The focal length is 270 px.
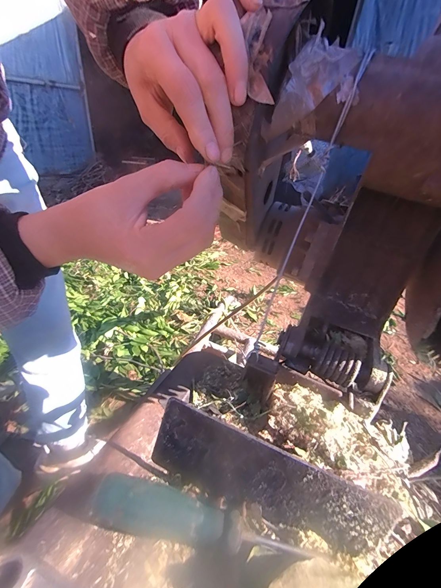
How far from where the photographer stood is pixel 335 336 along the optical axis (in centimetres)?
30.7

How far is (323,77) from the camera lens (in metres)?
0.204

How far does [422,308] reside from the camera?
262mm

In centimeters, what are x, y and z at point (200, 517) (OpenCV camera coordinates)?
(-1.3, 13.9, 17.1)

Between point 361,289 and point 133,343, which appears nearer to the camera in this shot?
point 361,289

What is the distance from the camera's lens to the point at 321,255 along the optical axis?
0.307 m

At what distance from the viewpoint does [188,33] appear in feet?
0.584

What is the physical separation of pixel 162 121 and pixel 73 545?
28.9cm

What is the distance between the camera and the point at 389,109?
19.3 cm

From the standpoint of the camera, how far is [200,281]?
1.702 meters

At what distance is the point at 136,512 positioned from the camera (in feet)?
0.538

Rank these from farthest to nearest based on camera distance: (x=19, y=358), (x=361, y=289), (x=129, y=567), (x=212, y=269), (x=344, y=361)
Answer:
(x=212, y=269), (x=19, y=358), (x=361, y=289), (x=344, y=361), (x=129, y=567)

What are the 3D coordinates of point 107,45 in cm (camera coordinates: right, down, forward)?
(-10.3, -22.6, 25.0)

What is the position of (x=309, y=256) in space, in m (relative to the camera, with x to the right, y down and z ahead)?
(0.102, -0.043, 0.314)

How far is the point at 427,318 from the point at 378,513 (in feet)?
0.537

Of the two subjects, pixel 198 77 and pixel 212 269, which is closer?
pixel 198 77

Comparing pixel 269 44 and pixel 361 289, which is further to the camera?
pixel 361 289

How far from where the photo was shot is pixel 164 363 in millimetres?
1128

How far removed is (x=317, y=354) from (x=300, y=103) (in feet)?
0.741

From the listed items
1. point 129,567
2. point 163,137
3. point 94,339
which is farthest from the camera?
point 94,339

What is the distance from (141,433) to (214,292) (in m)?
1.370

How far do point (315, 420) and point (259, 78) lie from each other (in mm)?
275

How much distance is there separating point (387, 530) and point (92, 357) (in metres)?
1.147
